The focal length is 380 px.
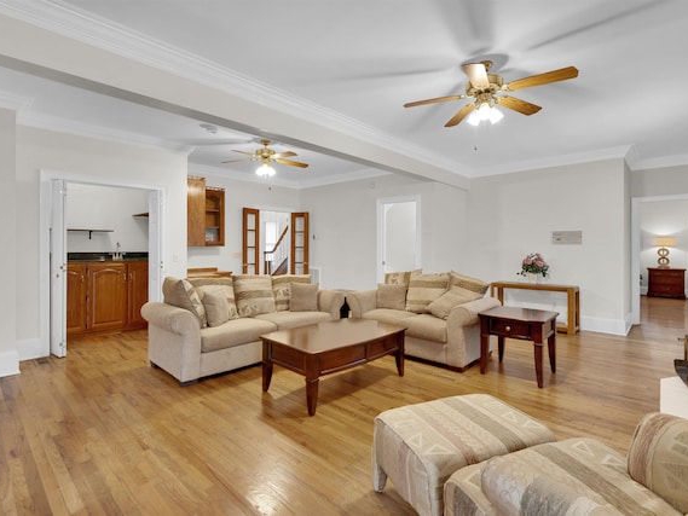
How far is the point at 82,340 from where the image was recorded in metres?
4.92

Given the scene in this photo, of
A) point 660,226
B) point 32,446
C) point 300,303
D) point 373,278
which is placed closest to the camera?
point 32,446

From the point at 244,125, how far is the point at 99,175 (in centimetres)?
247

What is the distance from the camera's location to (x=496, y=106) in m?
3.92

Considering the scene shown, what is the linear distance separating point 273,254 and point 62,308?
16.9 feet

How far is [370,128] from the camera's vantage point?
4387 mm

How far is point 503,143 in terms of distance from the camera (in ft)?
17.1

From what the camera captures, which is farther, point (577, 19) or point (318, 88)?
point (318, 88)

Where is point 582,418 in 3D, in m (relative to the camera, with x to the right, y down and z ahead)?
(1.73, 1.17, 2.80)

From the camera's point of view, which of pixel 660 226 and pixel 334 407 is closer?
pixel 334 407

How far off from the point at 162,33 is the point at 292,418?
2.83m

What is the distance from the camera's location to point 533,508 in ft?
3.28

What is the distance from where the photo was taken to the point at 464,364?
3785mm

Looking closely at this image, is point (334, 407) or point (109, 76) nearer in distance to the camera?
point (109, 76)

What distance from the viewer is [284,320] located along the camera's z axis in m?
4.11

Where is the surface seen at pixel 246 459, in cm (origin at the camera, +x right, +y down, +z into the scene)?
(-57, 118, 221)

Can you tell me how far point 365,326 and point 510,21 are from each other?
2.67 metres

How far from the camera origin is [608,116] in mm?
4193

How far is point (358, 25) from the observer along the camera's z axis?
249 centimetres

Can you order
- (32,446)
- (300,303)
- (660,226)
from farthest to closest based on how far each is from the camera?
(660,226)
(300,303)
(32,446)

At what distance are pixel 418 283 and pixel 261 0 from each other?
128 inches

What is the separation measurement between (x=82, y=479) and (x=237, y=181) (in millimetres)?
5890

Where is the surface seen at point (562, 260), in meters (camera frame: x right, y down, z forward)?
(3.36, 0.04, 5.94)
